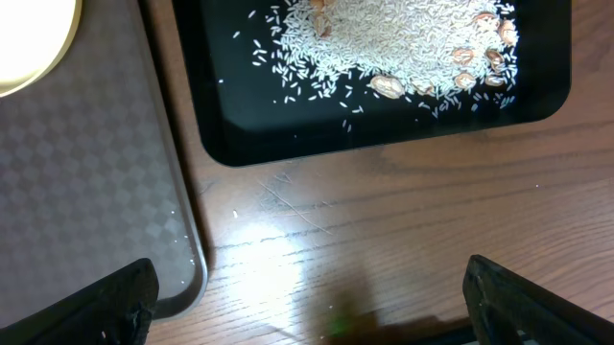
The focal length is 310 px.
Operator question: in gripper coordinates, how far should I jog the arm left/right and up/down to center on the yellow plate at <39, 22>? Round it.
21 centimetres left, 8 centimetres up
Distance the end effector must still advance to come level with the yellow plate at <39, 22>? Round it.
19 centimetres
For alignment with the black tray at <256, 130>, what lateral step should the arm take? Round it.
4 centimetres left
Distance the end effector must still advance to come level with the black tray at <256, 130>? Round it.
18 centimetres
